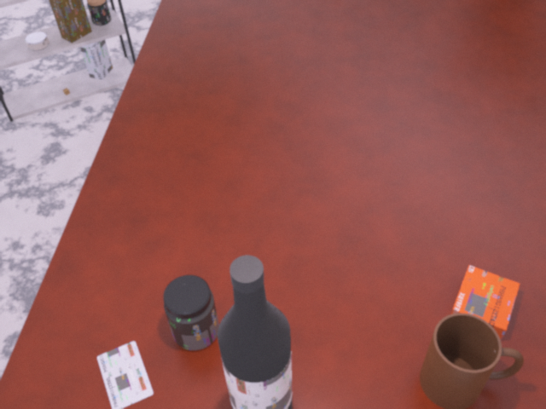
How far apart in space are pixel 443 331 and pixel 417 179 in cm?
34.2

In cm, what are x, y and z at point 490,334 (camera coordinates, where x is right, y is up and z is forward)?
(25.8, -15.4, 69.3)

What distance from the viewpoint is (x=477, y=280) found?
82.4 centimetres

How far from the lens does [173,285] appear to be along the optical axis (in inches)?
29.77

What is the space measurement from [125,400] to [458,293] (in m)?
0.469

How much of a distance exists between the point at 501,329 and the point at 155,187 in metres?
0.589

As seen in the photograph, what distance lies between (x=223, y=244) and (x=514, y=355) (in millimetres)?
445

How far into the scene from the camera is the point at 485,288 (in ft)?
2.673

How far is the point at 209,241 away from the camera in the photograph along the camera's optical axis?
924 mm

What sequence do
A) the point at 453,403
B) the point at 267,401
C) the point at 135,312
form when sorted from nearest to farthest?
the point at 267,401 < the point at 453,403 < the point at 135,312

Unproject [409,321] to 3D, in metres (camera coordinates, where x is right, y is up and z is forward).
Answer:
(0.190, -0.164, 0.818)

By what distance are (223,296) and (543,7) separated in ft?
3.391

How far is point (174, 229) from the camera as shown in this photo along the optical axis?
0.942 m

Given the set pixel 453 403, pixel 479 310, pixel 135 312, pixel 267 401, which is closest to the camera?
pixel 267 401

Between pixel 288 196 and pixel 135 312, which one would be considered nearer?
pixel 135 312

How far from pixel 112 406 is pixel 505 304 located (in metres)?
0.539

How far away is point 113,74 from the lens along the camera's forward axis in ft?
8.350

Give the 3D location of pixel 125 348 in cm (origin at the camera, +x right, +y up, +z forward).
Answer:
(-20.2, -19.8, 80.4)

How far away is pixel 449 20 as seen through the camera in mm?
1320

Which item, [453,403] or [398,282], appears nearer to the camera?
[453,403]

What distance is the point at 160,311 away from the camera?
842 mm

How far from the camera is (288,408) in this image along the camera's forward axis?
709 millimetres

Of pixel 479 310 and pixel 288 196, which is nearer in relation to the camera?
pixel 479 310
